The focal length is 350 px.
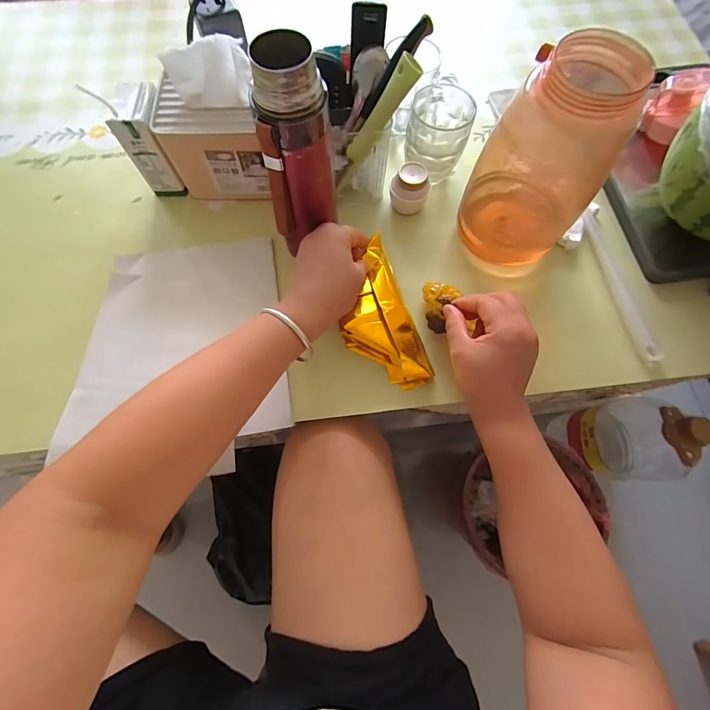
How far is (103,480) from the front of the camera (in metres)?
0.203

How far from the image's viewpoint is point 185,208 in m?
0.471

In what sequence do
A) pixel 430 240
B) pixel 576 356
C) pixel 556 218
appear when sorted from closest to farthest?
pixel 556 218 → pixel 576 356 → pixel 430 240

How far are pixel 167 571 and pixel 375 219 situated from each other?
2.623 feet

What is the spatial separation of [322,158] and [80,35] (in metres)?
0.602

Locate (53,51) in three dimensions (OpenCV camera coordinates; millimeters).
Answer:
(-481, -483, 554)

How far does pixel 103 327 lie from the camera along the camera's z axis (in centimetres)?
39.8

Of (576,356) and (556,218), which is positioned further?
(576,356)

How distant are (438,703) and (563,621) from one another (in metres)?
0.172

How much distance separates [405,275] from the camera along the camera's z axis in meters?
0.448

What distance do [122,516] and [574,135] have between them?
435 mm

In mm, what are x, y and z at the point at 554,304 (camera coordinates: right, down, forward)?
(246, -63, 428)

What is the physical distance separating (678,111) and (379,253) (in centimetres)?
43.7

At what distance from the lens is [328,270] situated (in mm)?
317

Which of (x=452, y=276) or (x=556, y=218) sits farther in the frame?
(x=452, y=276)

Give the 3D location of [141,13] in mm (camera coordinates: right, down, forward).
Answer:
(-373, -598, 609)

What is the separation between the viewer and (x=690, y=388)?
0.918 meters

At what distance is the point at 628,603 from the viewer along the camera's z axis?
0.271 meters

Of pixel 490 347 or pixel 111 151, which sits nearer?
pixel 490 347

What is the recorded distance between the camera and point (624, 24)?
23.47 inches

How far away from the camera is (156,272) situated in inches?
16.77

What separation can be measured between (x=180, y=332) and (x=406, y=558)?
354 millimetres

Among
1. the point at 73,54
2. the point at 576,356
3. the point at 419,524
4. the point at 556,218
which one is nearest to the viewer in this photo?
the point at 556,218
